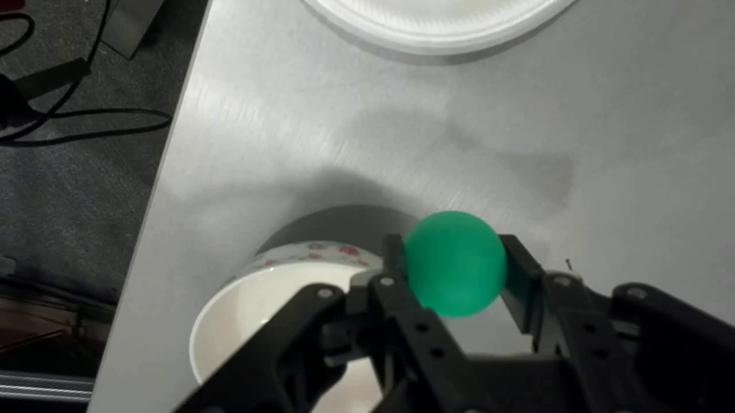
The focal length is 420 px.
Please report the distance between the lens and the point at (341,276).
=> Approx. 34.2 cm.
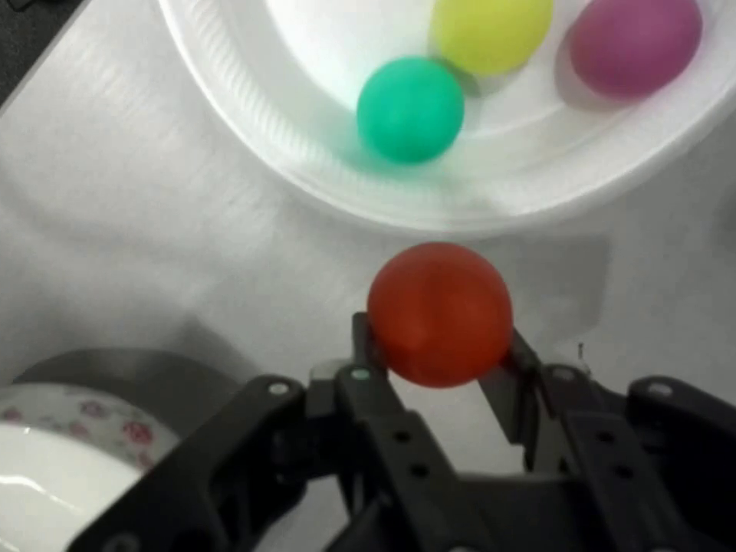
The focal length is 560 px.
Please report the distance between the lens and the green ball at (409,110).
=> Approx. 19.7 cm.
